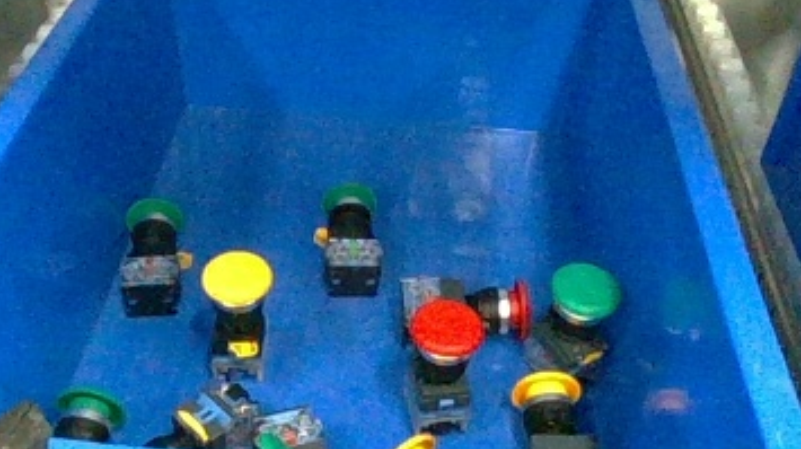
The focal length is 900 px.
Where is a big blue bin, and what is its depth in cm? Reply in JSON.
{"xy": [538, 77], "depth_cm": 73.3}
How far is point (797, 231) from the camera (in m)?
0.620
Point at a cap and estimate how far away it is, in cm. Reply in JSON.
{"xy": [235, 276], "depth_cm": 52.7}
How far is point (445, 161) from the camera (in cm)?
72.9
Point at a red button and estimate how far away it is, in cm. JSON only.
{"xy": [447, 328], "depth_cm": 49.7}
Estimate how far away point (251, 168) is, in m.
0.713
